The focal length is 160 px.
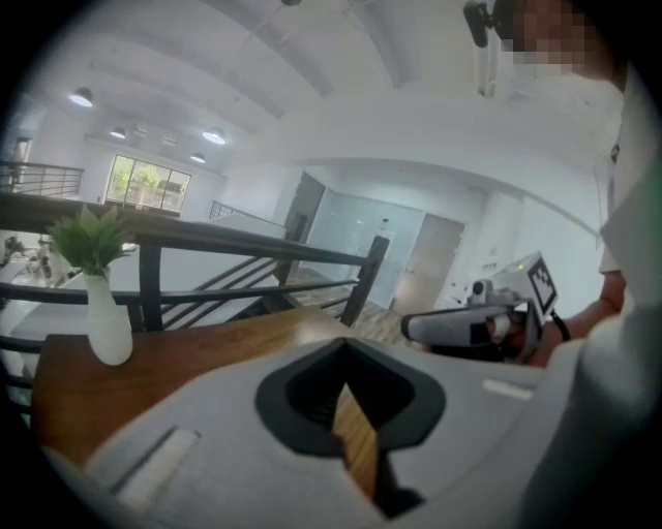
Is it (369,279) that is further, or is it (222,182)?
(222,182)

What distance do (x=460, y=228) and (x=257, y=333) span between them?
4.15m

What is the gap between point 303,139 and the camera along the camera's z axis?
8.384 ft

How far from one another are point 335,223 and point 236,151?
15.468 ft

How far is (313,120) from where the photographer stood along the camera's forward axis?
98.09 inches

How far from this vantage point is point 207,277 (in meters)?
1.61

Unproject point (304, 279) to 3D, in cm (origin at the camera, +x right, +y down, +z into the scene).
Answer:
(-81.4, 43.4, 366.8)

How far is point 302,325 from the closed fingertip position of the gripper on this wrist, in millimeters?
586

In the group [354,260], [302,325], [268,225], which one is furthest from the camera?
[268,225]

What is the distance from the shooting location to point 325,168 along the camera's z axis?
12.621ft

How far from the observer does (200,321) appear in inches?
60.10

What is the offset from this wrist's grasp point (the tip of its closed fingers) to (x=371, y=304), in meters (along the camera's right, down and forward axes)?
(0.828, 1.033, 3.708)

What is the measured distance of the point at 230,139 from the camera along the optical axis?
3.86 metres

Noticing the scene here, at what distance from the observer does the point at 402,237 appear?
367.7 cm

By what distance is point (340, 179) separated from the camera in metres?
4.31

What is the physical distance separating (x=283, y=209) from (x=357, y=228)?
1.98 meters

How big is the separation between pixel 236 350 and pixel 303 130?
3.71m

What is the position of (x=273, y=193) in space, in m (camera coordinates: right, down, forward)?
(-1.504, -1.569, 3.293)

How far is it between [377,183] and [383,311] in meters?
3.28

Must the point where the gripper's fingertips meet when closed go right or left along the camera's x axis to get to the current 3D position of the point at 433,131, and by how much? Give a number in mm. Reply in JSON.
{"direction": "right", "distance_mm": 1149}

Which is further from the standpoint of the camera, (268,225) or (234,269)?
(268,225)

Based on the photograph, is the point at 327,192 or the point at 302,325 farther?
the point at 327,192

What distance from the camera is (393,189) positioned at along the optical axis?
3.62m

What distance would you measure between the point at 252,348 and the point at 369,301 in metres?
3.83

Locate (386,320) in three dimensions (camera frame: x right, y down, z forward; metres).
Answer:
(1.006, 1.261, 3.112)

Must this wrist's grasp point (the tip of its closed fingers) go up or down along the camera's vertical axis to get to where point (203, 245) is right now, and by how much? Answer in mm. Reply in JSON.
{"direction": "up", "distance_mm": 103}

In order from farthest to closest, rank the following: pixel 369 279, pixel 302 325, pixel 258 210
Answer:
pixel 258 210
pixel 369 279
pixel 302 325
